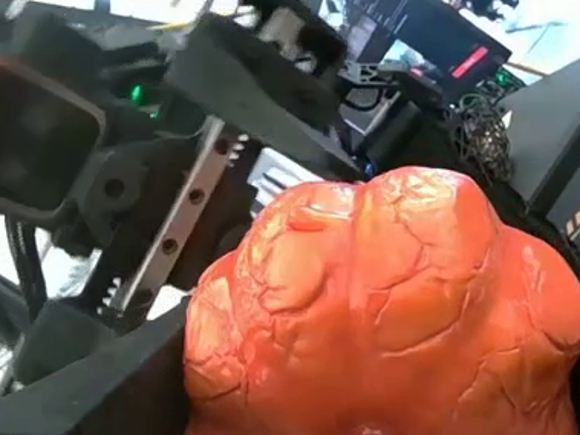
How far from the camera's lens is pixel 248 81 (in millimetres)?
157

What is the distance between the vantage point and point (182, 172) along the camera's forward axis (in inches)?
7.01

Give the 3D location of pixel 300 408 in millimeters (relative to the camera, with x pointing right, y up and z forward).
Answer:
(2, -29, 75)

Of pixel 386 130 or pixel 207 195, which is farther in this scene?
pixel 386 130

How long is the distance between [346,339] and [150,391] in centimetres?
3.2

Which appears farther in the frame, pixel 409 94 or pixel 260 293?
pixel 409 94

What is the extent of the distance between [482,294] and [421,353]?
13mm

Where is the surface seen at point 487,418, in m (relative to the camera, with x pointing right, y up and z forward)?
(0.030, -0.031, 0.072)

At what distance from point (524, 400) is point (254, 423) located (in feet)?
0.14

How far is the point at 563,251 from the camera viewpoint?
1.366ft

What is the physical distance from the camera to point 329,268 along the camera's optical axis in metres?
0.08

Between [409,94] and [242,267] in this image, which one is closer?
[242,267]

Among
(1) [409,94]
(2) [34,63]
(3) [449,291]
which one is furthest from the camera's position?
(1) [409,94]

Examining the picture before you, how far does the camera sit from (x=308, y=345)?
74mm

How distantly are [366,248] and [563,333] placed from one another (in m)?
0.03

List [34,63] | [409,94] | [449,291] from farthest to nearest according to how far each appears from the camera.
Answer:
[409,94]
[34,63]
[449,291]

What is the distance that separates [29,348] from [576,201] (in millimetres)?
2751

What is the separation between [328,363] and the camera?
2.91 inches

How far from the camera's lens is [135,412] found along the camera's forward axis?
74 mm

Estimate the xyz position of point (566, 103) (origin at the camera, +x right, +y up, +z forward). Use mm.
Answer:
(475, 195, 813)

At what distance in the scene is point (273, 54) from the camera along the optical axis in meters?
0.15

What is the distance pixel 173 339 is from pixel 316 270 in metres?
0.03

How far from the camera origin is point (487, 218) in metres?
0.08
